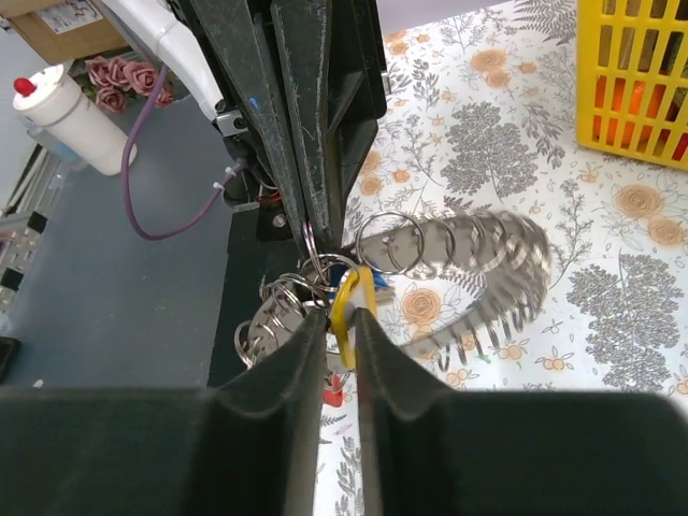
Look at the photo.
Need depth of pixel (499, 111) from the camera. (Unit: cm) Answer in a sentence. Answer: Pixel (499, 111) sits 52.1 centimeters from the camera.
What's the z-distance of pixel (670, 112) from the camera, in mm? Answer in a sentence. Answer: The camera is separated from pixel (670, 112) by 361 millimeters.
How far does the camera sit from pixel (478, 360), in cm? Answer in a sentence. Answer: Along the camera's viewing axis, pixel (478, 360) is 39.1 centimeters out.
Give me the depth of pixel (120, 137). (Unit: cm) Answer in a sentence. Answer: Pixel (120, 137) has a depth from the camera of 69.6 centimeters.
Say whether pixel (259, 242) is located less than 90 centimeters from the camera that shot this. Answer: Yep.
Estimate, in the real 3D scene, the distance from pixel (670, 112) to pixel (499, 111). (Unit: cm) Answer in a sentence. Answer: The distance of pixel (670, 112) from pixel (499, 111) is about 19.2 centimeters.
